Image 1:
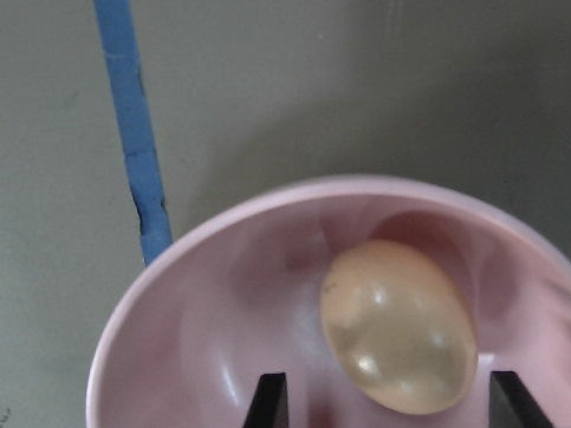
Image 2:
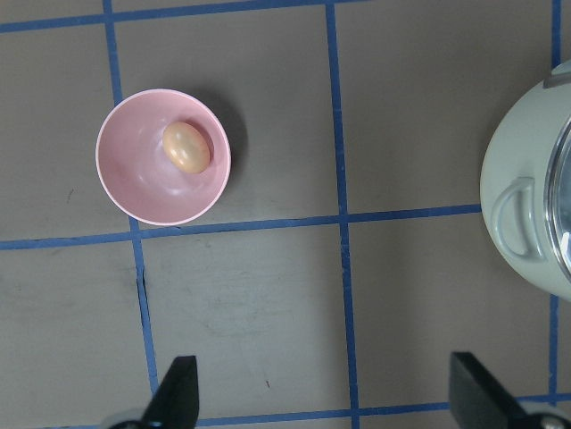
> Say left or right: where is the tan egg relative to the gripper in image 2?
Left
